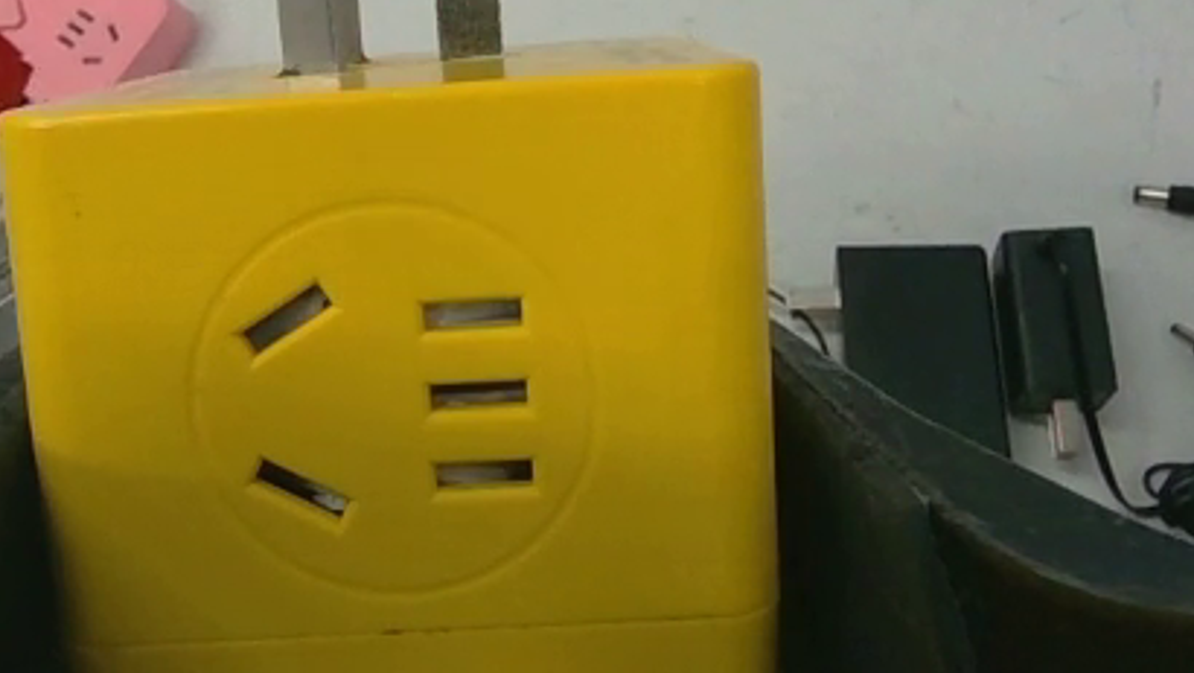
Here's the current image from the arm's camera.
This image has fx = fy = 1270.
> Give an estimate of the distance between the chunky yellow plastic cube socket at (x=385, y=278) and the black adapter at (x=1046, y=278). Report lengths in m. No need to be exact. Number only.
0.33
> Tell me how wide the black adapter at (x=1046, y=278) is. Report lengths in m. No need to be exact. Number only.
0.03
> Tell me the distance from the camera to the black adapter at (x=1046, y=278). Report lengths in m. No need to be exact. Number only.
0.37
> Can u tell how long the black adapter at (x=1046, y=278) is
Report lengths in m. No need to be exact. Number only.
0.07
